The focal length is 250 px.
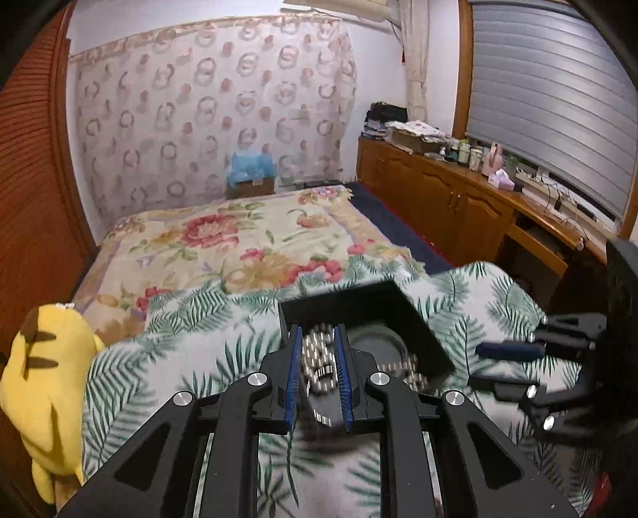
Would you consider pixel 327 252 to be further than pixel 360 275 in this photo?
Yes

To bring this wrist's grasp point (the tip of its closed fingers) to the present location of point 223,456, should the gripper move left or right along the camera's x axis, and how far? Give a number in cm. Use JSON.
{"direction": "left", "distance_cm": 2.4}

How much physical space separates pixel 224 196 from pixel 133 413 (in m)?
1.922

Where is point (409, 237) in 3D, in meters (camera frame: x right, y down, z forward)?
(0.393, -0.146, 1.009)

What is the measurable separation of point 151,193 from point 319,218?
4.722 ft

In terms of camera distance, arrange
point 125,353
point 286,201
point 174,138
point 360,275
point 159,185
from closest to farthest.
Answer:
point 125,353
point 360,275
point 286,201
point 174,138
point 159,185

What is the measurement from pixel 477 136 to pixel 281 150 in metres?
1.569

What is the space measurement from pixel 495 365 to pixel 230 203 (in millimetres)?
1258

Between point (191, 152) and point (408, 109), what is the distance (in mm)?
1801

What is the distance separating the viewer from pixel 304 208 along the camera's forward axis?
1.178 metres

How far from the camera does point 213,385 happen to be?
21.1 cm

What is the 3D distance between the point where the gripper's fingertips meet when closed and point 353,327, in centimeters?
15.1

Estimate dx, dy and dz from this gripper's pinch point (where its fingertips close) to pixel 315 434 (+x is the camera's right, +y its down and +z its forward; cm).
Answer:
(-0.3, 9.9, 3.9)

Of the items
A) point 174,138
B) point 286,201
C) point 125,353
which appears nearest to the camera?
point 125,353

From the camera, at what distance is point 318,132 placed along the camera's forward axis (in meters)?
1.796

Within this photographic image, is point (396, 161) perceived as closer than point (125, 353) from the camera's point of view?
No

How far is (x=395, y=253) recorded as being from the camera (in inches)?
34.84

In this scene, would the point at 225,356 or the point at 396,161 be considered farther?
the point at 396,161

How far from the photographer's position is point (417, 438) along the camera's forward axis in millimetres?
51

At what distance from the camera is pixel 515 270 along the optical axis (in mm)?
1271

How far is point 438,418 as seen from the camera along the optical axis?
0.062m

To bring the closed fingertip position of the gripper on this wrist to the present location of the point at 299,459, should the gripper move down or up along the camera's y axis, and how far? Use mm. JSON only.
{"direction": "down", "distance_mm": 124}

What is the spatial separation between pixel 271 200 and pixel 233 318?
850mm

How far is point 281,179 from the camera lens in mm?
1943

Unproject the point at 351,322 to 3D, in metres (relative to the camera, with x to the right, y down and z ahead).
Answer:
(0.037, 0.059, 0.274)

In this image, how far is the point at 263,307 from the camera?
61.4cm

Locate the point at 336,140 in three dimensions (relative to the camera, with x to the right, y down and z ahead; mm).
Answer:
(152, -1118, 1890)
